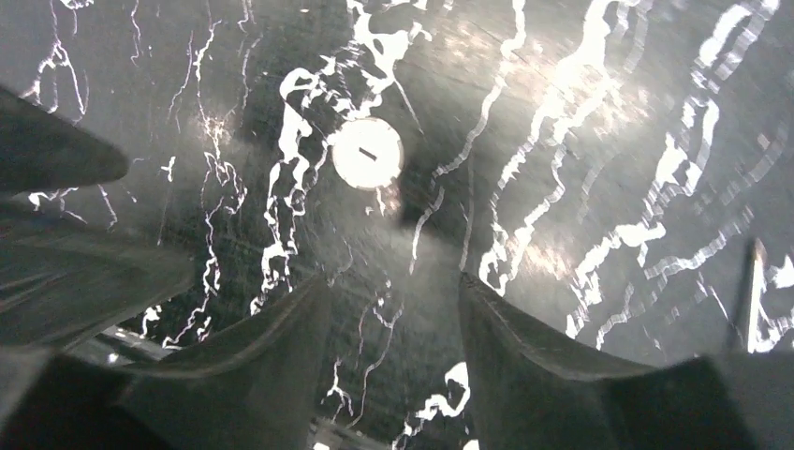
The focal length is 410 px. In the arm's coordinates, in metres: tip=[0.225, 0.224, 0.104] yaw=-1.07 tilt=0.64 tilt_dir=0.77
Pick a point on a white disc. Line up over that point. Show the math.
White disc: pixel (368, 145)
Going straight down, the gripper lands at: (421, 223)
Error right in the picture ≈ -0.030 m
Error up in the picture ≈ 0.043 m
Picture right, in the arm's axes = (cos(yaw), sin(yaw)) = (cos(-1.07), sin(-1.07)) = (0.480, -0.877)
Picture up, in the arm's axes = (-sin(yaw), cos(yaw)) = (0.877, 0.480)
Move = error right * picture right + error up * picture up = -0.030 * (0.480, -0.877) + 0.043 * (0.877, 0.480) = (0.023, 0.047) m
Goal = tip + move = (0.225, 0.224) + (0.023, 0.047) = (0.248, 0.271) m
Length of the move = sqrt(0.023^2 + 0.047^2) = 0.052 m
Lined up before the move (within 0.02 m)? 0.052 >= 0.02, so no
